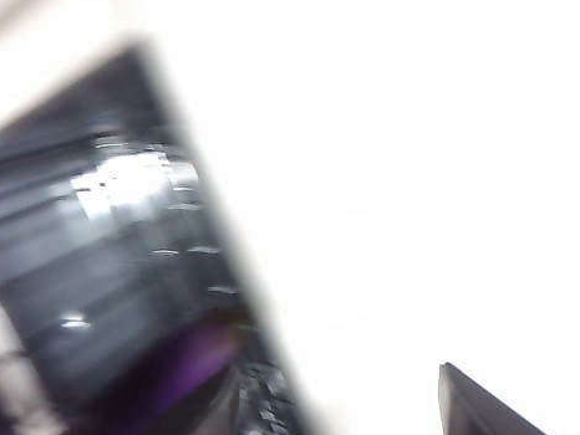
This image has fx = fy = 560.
A string stretched from the spot at (95, 6) to the spot at (362, 421) would measure 0.122 m.
The depth at the spot at (357, 112) is 0.171 m.
The real-world distance between the spot at (271, 15) and the spot at (98, 24) is approximately 0.041 m.
In this image, the depth of the spot at (98, 24) is roughly 0.136 m.
In this image, the depth of the spot at (362, 421) is roughly 0.149 m.
Of the spot at (316, 154) and the spot at (95, 6), the shallower in depth is the spot at (95, 6).
In camera coordinates, the spot at (271, 15) has a depth of 0.145 m.
Judging by eye, the spot at (101, 223) is 0.323 m from the camera.
